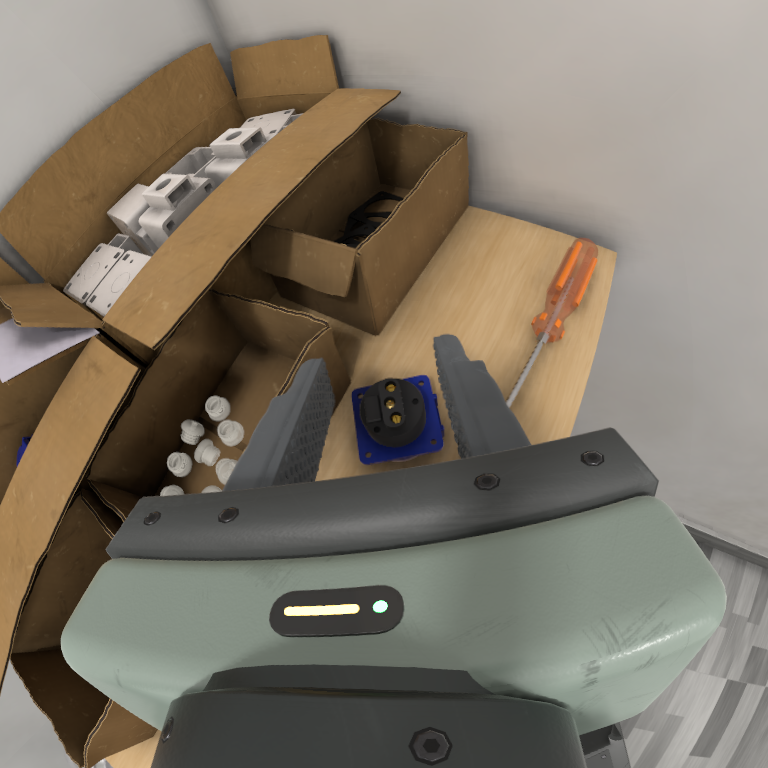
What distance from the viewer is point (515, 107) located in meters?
0.24

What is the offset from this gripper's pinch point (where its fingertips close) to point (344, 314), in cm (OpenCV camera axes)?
(-2.8, -4.5, 10.1)

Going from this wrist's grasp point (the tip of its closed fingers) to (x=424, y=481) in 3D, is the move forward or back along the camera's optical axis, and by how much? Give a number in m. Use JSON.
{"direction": "back", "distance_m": 0.115}

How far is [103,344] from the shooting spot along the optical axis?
0.591 ft

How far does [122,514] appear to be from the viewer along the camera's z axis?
0.601 feet

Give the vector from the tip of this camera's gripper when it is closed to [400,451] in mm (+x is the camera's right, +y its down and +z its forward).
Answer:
(10, 46, 41)

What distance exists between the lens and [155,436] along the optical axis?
0.24 metres

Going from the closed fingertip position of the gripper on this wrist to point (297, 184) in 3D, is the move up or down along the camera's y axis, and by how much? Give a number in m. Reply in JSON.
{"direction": "up", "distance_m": 0.113}

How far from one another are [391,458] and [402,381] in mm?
45

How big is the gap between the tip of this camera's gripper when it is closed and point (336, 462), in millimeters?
91

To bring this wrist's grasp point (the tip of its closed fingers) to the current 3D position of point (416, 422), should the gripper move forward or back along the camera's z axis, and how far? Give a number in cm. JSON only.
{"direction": "forward", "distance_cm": 2.8}

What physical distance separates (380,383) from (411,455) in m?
0.04

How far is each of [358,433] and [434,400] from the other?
0.168 ft

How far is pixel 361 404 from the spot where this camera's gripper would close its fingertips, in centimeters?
4.4

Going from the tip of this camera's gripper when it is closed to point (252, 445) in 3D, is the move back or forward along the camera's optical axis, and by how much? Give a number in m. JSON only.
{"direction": "back", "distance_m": 0.067}

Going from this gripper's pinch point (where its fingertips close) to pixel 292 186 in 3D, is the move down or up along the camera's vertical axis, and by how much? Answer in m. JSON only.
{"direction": "up", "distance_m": 0.111}

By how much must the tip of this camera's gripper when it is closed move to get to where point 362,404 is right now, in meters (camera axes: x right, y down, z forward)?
(-0.011, 0.018, 0.038)

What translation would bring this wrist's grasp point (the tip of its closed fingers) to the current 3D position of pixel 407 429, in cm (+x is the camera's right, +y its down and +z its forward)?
(1.4, 3.1, 2.7)

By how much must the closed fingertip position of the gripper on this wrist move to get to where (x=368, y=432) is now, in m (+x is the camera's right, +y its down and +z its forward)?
(-0.008, 0.035, 0.041)

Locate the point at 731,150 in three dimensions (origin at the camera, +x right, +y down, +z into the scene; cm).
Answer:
(24.4, -16.4, 16.4)
